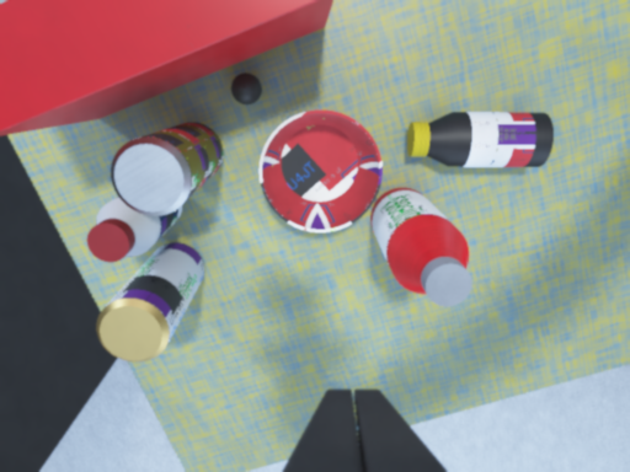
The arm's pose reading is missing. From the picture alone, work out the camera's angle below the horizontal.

72°

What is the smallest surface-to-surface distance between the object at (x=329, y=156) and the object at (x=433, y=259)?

0.6in

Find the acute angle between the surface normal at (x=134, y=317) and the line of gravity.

0°

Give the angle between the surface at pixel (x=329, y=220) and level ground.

79°

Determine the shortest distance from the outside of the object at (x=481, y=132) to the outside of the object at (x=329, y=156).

1.2in

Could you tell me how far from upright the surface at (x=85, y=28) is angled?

90°

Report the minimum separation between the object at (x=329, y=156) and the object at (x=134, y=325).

3.8in

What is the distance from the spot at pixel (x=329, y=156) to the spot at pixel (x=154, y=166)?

7.0in

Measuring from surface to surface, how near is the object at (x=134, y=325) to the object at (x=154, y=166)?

2.5in

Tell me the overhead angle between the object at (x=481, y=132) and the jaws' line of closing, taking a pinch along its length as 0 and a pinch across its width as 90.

0°

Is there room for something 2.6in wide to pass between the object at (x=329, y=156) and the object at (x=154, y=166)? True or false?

false

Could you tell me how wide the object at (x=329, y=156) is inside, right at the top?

3.9in

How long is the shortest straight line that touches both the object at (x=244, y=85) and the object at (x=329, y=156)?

1.3in

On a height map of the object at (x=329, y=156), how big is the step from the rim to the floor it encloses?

1.9in

